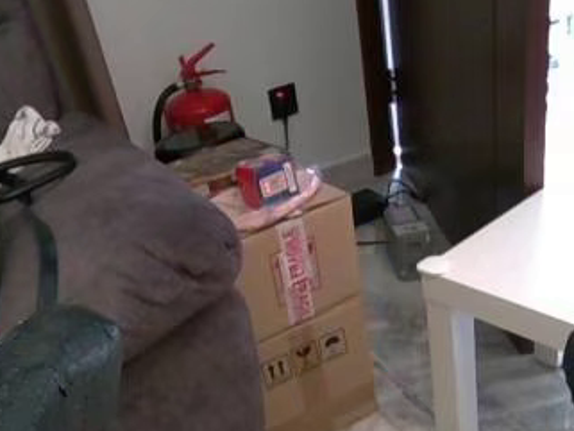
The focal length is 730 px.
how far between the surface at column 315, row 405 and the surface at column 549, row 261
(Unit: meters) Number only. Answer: 0.445
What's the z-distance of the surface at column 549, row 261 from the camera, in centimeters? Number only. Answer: 97.7
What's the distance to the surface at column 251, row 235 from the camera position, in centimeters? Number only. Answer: 102.8
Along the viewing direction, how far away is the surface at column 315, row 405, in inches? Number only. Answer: 46.1
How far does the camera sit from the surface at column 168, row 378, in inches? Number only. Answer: 31.8
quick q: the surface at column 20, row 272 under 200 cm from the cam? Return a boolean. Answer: true
